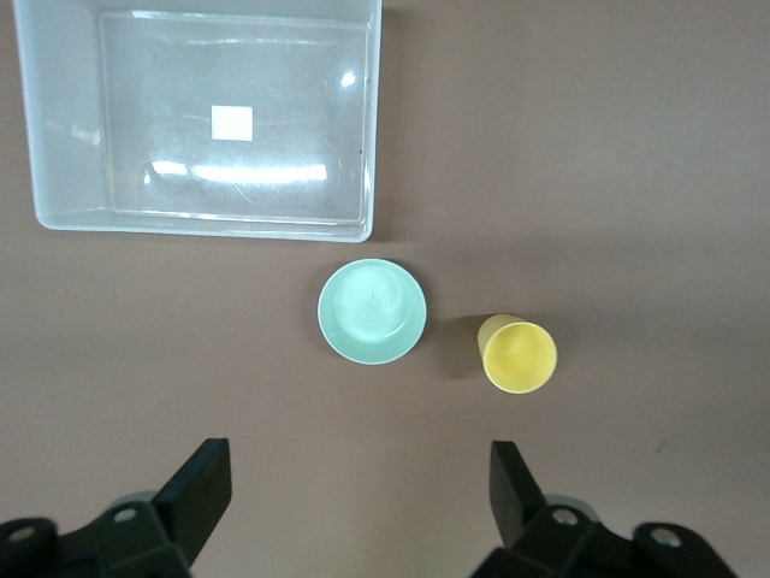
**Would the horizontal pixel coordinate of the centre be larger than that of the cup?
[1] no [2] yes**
1

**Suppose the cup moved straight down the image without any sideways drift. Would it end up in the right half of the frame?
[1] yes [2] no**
1

